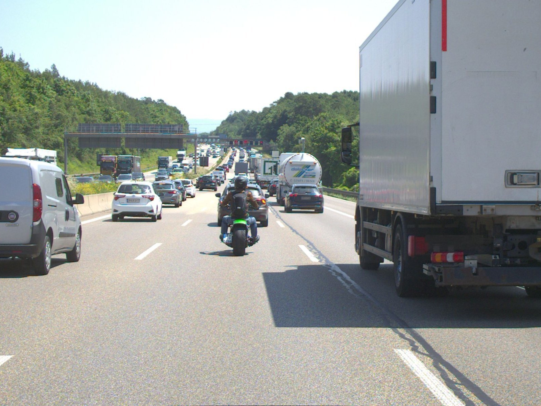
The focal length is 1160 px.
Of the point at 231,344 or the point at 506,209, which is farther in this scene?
the point at 506,209

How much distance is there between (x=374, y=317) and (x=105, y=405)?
584cm

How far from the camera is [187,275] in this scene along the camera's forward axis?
18723 mm

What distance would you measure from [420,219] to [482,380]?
5.77m

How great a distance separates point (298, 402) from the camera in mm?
8193

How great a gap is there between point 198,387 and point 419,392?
1.64 m

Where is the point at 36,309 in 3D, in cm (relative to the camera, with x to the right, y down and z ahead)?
(-277, 124, 1369)

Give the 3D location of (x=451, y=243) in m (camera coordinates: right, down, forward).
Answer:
(2.22, 0.49, 14.22)

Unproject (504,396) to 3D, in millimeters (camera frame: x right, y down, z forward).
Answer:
(1689, 1387, 8386)

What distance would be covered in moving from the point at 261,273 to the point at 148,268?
205cm

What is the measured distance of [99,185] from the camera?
56.1 m

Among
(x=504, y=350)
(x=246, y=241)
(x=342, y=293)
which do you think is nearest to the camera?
(x=504, y=350)

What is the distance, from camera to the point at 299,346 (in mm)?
10922

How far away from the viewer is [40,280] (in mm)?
17463

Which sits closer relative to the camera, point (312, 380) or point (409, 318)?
point (312, 380)

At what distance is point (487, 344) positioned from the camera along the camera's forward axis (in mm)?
11163

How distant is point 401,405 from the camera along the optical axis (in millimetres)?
8046

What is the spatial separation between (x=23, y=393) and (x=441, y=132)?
6.01 m

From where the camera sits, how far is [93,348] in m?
10.6

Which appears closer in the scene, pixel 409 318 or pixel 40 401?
pixel 40 401

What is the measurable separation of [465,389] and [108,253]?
15764mm

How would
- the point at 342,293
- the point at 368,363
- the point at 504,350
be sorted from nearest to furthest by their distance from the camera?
the point at 368,363, the point at 504,350, the point at 342,293

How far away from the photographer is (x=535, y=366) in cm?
984
